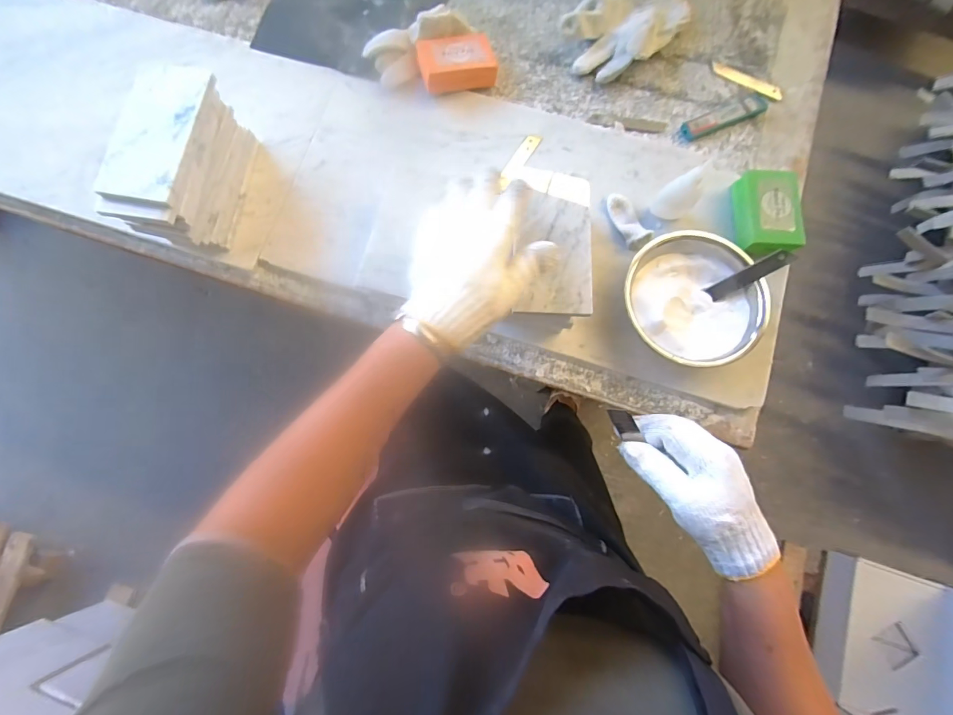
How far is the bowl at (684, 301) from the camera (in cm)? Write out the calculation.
Edges: (624, 297), (770, 297)
Physical size ≈ 16.3 cm
Apparent size = 770 - 624 = 146 px
Focal length ≈ 410 px
Depth = focal length × physical size / apparent size = 410 × 16.3 / 146 = 45.8 cm
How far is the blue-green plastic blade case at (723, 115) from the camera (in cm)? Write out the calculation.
Edges: (679, 134), (766, 100)
Physical size ≈ 11.8 cm
Apparent size = √((766 - 679)² + (134 - 100)²) = 93 px
Depth = focal length × physical size / apparent size = 410 × 11.8 / 93 = 52.0 cm
